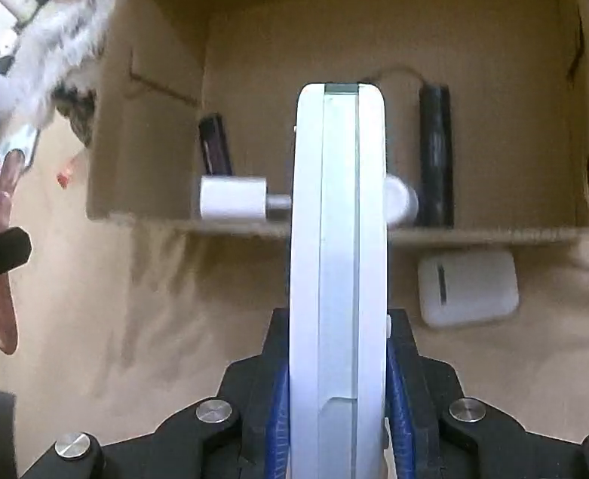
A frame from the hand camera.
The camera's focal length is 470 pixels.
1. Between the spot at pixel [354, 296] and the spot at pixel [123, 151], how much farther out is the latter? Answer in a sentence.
Relative to the camera, the spot at pixel [123, 151] is deeper than the spot at pixel [354, 296] by 19 cm.
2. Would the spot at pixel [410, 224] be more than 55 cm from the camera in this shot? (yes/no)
No
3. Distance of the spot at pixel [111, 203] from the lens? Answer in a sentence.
The camera is separated from the spot at pixel [111, 203] by 28 cm.
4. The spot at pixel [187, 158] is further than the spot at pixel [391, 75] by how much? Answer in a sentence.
Subtracting the depth of the spot at pixel [391, 75] from that of the spot at pixel [187, 158] gives 6 cm.
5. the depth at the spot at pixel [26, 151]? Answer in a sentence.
From the look of it, the spot at pixel [26, 151] is 146 cm from the camera.
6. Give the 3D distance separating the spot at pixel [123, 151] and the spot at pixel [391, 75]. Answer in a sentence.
As the crow flies, the spot at pixel [123, 151] to the spot at pixel [391, 75] is 18 cm.
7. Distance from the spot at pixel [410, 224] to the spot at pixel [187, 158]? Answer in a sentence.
Measured point to point, the spot at pixel [187, 158] and the spot at pixel [410, 224] are 18 cm apart.
